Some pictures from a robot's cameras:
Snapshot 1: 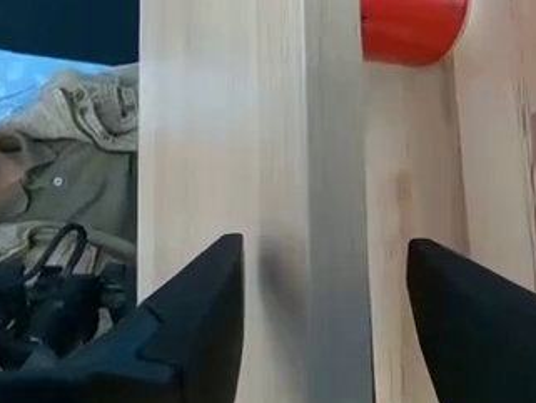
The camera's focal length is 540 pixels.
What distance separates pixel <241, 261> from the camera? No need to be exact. 9 centimeters from the camera.
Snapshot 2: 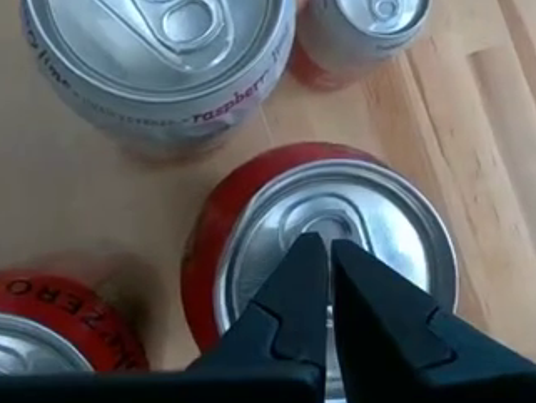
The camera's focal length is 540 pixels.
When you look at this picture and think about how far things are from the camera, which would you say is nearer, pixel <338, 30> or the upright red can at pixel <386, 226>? That would be the upright red can at pixel <386, 226>.
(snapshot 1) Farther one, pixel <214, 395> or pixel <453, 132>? It's pixel <453, 132>.
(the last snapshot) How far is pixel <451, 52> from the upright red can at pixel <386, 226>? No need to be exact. Straight line: 33 centimeters.
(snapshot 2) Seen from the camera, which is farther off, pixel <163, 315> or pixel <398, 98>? Pixel <398, 98>, it's more distant.
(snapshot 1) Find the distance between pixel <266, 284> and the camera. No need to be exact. 10 centimeters from the camera.
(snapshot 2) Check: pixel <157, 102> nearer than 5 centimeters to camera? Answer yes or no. no
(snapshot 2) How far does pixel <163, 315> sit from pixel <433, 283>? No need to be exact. ~14 centimeters
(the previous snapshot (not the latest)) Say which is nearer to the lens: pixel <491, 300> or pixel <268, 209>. pixel <491, 300>
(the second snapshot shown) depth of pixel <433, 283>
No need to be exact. It's 12 centimeters away.
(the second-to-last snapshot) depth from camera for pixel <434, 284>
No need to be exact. Maybe 9 centimeters.
